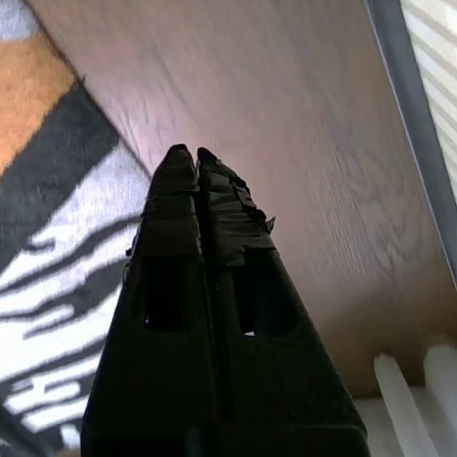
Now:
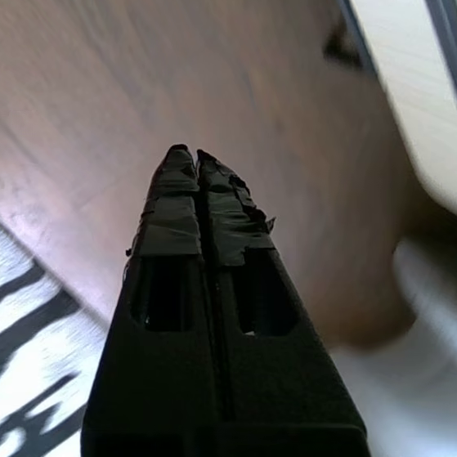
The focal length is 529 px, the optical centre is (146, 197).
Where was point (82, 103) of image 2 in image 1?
[245, 51]
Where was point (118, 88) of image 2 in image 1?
[285, 41]
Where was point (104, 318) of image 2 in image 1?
hidden
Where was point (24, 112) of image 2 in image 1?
[183, 52]
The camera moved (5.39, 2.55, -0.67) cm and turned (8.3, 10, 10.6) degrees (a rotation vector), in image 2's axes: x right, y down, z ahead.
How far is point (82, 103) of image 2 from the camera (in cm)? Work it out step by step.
Same point in image 1: (245, 51)
Lens distortion: small
Without the rotation = (245, 51) rotated by (-8.3, -10, -10.6) degrees = (130, 125)
Disparity in x = 130 - 82 = 48 px
Pixels from centre = 130 - 146 = -16 px
Depth = (focal length * move right - pixels from centre * move ahead) / disparity = (529 * 5.39 - (-16) * (-0.67)) / 48 = (2851.31 - 10.72) / 48 = 2840.59 / 48 = 59.2 cm
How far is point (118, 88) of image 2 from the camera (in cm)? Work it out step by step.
Same point in image 1: (285, 41)
Lens distortion: small
Without the rotation = (285, 41) rotated by (-8.3, -10, -10.6) degrees = (165, 111)
Disparity in x = 165 - 118 = 47 px
Pixels from centre = 165 - 146 = 19 px
Depth = (focal length * move right - pixels from centre * move ahead) / disparity = (529 * 5.39 - 19 * (-0.67)) / 47 = (2851.31 - (-12.73)) / 47 = 2864.04 / 47 = 60.9 cm
